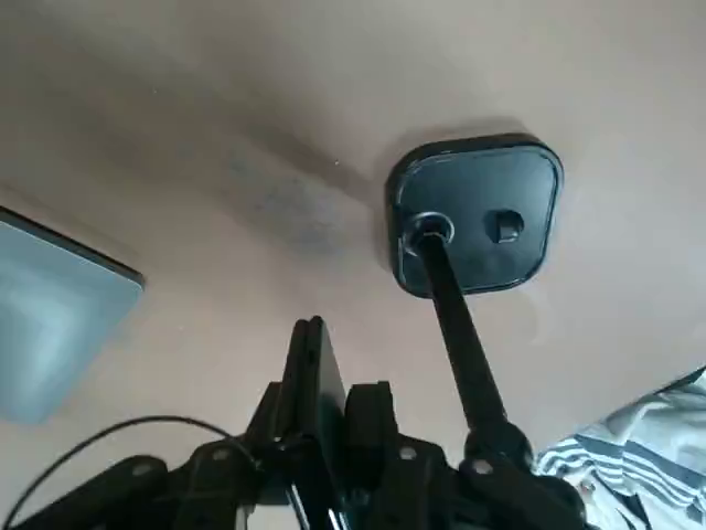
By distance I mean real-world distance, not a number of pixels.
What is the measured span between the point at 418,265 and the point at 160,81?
0.209 m

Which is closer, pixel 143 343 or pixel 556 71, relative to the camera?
pixel 556 71

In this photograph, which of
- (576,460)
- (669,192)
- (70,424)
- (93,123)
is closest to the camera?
(93,123)

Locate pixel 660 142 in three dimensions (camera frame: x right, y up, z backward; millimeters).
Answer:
(221, 92, -308)

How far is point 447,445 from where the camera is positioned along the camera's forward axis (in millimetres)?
535

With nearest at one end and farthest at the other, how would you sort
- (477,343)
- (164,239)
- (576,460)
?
(477,343) → (164,239) → (576,460)

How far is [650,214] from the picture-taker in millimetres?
348

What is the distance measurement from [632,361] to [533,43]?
0.386 meters

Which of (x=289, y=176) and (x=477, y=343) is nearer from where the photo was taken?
(x=477, y=343)

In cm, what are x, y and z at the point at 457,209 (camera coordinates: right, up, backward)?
(7.1, 4.2, -30.0)

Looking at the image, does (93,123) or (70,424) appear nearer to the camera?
(93,123)

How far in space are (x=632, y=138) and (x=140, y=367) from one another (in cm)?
43.7

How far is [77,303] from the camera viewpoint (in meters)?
0.315

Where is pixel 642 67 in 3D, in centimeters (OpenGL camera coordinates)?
(18.4, 13.0, -27.2)

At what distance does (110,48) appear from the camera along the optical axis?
228 mm

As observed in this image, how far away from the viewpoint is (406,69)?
0.254 m

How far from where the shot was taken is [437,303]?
25.4cm

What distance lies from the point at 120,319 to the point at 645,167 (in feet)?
1.377

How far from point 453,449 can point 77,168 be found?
0.504m

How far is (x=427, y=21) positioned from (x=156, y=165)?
186 mm

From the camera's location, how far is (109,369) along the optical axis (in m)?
0.376

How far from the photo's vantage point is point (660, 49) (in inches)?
10.48

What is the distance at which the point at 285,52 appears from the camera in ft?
0.788
